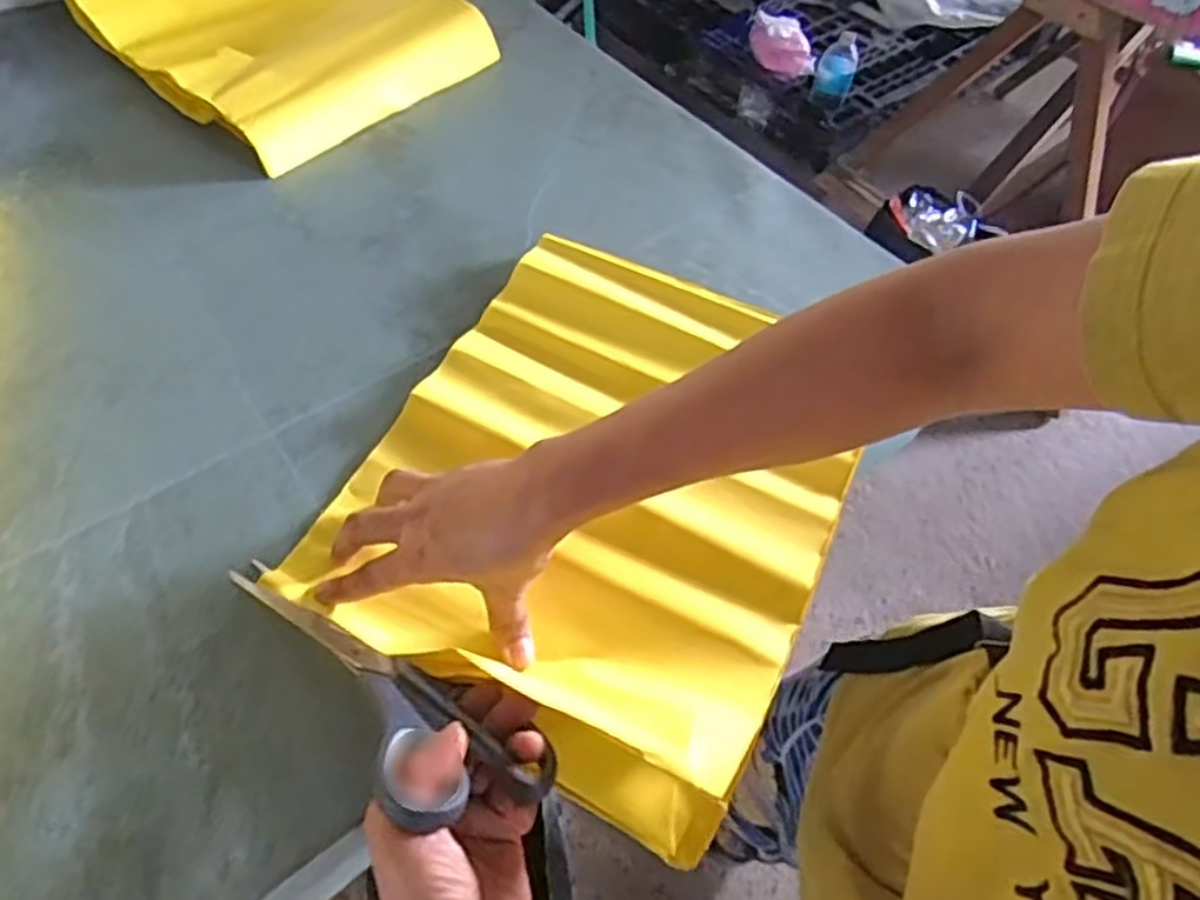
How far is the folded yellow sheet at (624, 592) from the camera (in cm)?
47.4
